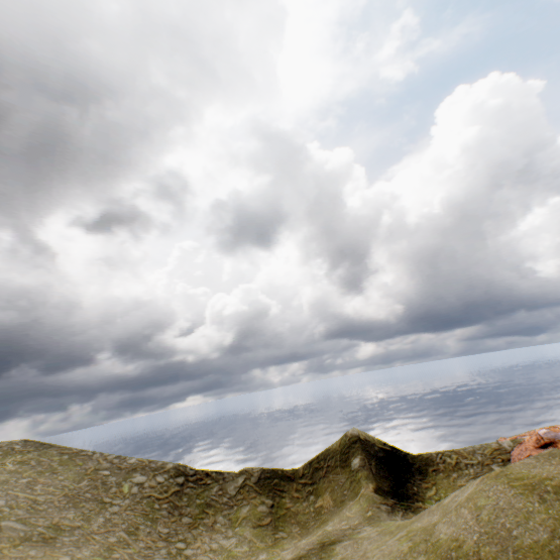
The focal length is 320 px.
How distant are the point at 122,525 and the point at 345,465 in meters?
16.8

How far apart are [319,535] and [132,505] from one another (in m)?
14.2

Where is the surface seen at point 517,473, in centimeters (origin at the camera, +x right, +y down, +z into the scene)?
(746, 619, 1031)

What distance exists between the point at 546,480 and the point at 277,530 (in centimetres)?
1973

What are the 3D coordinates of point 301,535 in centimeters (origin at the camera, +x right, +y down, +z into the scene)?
(138, 1754, 2174)

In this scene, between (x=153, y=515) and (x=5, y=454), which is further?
(x=5, y=454)

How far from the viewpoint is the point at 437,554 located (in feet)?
30.3

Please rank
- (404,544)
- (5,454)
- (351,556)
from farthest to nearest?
(5,454)
(351,556)
(404,544)

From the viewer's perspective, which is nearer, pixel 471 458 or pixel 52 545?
pixel 52 545

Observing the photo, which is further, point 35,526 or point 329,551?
point 35,526

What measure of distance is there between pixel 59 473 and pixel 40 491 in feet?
12.7

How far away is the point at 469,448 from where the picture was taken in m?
28.4

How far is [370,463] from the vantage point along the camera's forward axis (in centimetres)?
2577

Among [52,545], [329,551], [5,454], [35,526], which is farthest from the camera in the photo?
[5,454]

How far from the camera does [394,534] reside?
13.3 m

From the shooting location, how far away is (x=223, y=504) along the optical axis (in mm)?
25261

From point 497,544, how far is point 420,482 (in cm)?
2015

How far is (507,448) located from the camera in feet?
90.8

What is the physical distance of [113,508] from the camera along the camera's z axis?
22141 mm

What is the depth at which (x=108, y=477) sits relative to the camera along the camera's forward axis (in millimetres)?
25668

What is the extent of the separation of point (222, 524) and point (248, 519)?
196 centimetres

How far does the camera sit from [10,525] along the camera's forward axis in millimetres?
16689

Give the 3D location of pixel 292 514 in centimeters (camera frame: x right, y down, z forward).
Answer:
(86, 1799, 2430)
